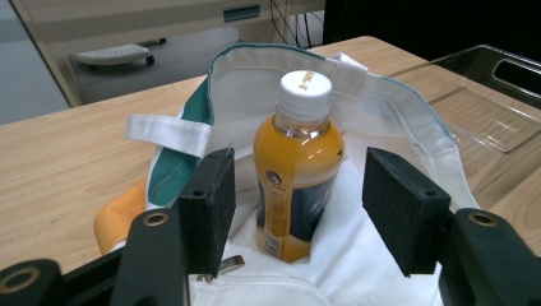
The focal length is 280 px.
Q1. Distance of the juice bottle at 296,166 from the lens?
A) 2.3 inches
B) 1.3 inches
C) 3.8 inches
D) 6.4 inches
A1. D) 6.4 inches

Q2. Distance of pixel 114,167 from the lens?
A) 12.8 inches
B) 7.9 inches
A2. A) 12.8 inches

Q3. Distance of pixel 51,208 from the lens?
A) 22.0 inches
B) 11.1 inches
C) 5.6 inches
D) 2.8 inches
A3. B) 11.1 inches

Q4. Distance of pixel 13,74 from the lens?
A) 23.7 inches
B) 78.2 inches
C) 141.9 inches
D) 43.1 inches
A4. D) 43.1 inches

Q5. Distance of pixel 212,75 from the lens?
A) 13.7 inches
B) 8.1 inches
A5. B) 8.1 inches

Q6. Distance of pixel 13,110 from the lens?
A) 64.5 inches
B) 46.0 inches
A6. B) 46.0 inches

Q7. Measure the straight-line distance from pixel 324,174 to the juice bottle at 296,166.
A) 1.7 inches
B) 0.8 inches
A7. B) 0.8 inches

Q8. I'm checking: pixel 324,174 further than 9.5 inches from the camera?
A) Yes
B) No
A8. B) No

